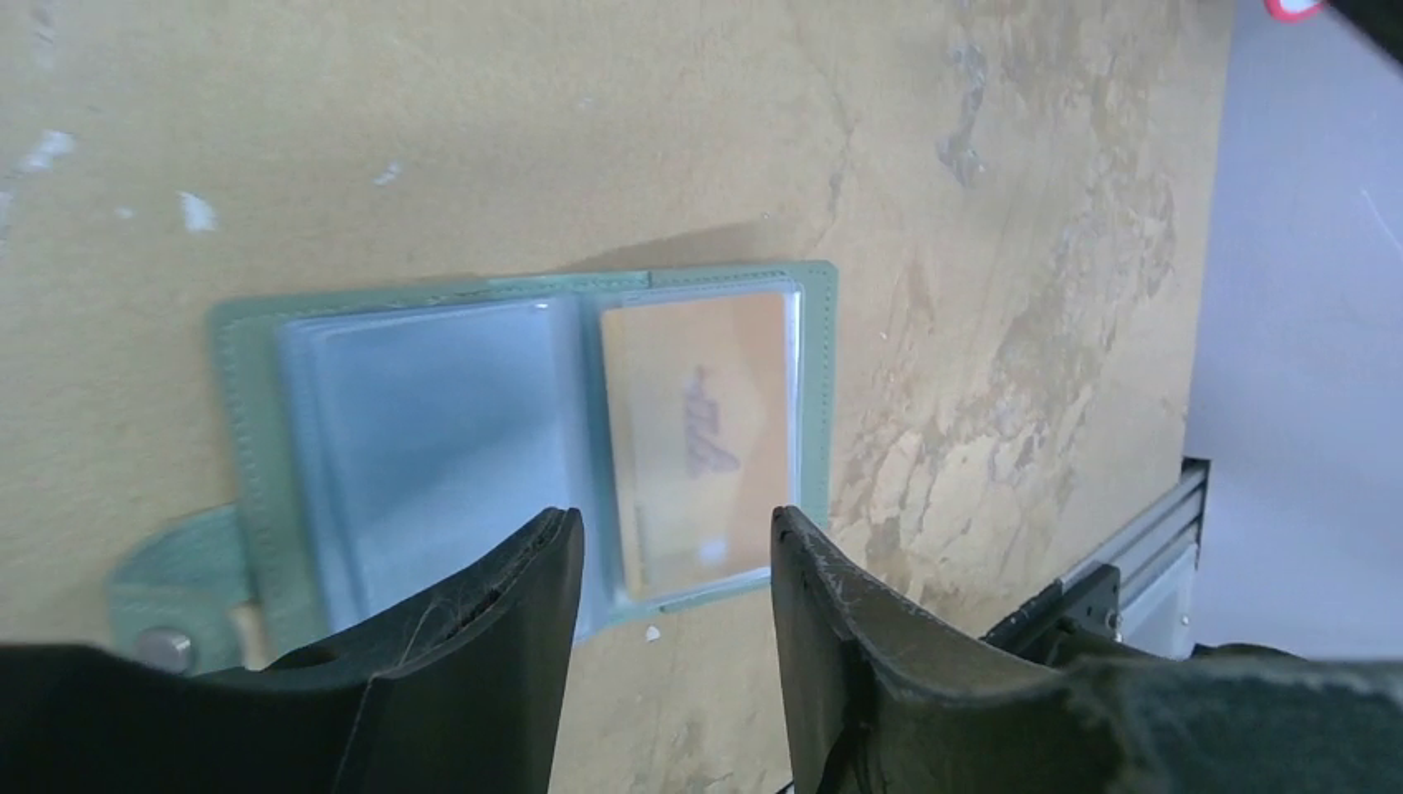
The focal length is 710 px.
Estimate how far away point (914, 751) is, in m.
0.050
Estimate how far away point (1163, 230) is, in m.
0.466
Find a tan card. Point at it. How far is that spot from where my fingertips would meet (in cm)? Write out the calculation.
Where the fingertips would meet: at (674, 524), depth: about 14.8 cm
Tan card: at (694, 354), depth: about 19.4 cm
Ahead = object depth - fingertip depth = 19.4 - 14.8 = 4.6 cm
Right of the fingertips: about 0.3 cm
Down from the fingertips: about -3.8 cm
Distance = sqrt(ahead^2 + right^2 + down^2) = sqrt(4.6^2 + 0.3^2 + (-3.8)^2) = 6.0 cm
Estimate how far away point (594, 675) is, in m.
0.215
